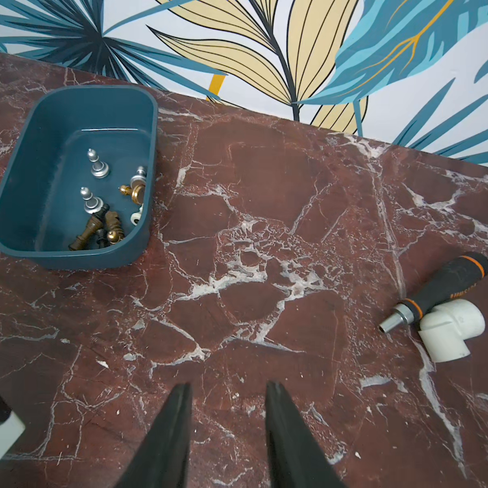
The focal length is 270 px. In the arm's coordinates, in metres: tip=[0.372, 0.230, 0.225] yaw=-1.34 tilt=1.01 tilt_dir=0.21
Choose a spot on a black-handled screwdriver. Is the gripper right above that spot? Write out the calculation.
Black-handled screwdriver: pixel (465, 270)
Spot straight below the gripper: (218, 410)
Offset right in the picture: about 0.279 m
Offset up in the picture: about 0.132 m
Picture right, in the arm's axes = (cos(yaw), sin(yaw)) = (cos(-1.34), sin(-1.34)) = (0.229, -0.973)
Picture up, in the arm's axes = (-sin(yaw), cos(yaw)) = (0.973, 0.229)
Move = offset right * picture right + offset up * picture up = 0.279 * (0.229, -0.973) + 0.132 * (0.973, 0.229) = (0.192, -0.241) m
Target = tip + move = (0.372, 0.230) + (0.192, -0.241) = (0.564, -0.011) m
Length of the move = sqrt(0.192^2 + (-0.241)^2) = 0.308 m
Lined up (within 0.02 m)? 0.308 >= 0.02, so no
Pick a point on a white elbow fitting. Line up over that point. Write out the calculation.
White elbow fitting: pixel (454, 322)
Spot straight below the gripper: (218, 410)
Offset right in the picture: about 0.244 m
Offset up in the picture: about 0.076 m
Picture right, in the arm's axes = (cos(yaw), sin(yaw)) = (cos(-1.34), sin(-1.34)) = (0.229, -0.973)
Picture up, in the arm's axes = (-sin(yaw), cos(yaw)) = (0.973, 0.229)
Move = offset right * picture right + offset up * picture up = 0.244 * (0.229, -0.973) + 0.076 * (0.973, 0.229) = (0.130, -0.220) m
Target = tip + move = (0.372, 0.230) + (0.130, -0.220) = (0.502, 0.010) m
Length of the move = sqrt(0.130^2 + (-0.220)^2) = 0.256 m
Lined up before the move (within 0.02 m)? 0.256 >= 0.02, so no
